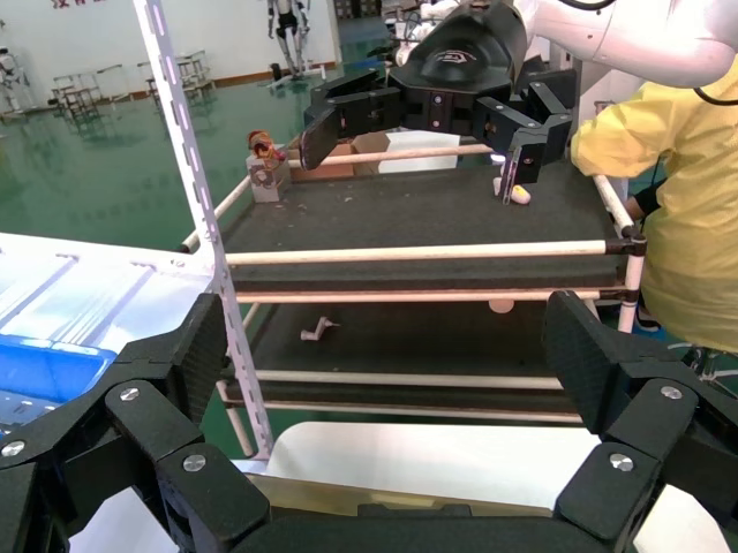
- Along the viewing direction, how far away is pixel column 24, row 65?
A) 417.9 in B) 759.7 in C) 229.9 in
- C) 229.9 in
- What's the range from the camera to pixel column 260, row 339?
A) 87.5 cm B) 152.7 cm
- B) 152.7 cm
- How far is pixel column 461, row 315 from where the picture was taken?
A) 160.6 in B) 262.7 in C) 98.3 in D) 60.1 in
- D) 60.1 in
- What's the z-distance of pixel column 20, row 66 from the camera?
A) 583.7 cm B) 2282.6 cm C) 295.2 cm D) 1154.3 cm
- A) 583.7 cm
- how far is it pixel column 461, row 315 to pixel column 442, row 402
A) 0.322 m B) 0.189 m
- A) 0.322 m
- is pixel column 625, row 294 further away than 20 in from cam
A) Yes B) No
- A) Yes
